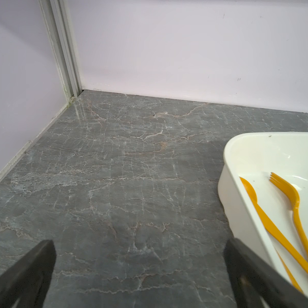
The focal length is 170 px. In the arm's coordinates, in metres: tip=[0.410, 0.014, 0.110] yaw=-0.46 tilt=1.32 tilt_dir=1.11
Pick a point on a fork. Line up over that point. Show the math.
Fork: at (294, 213)
Spot straight below the gripper: (135, 297)
Gap right in the image: about 0.181 m
Gap up in the image: about 0.066 m
Image right, in the arm's axes = (cos(yaw), sin(yaw)) = (cos(-0.46), sin(-0.46)) = (0.896, -0.444)
Image up, in the arm's axes = (-sin(yaw), cos(yaw)) = (0.444, 0.896)
Move = gap right * image right + gap up * image up = 0.181 * (0.896, -0.444) + 0.066 * (0.444, 0.896) = (0.191, -0.021) m
New position = tip + move = (0.410, 0.014) + (0.191, -0.021) = (0.601, -0.007) m
Length of the move = sqrt(0.191^2 + (-0.021)^2) = 0.192 m
Lined up already (within 0.02 m)? 0.192 >= 0.02, so no
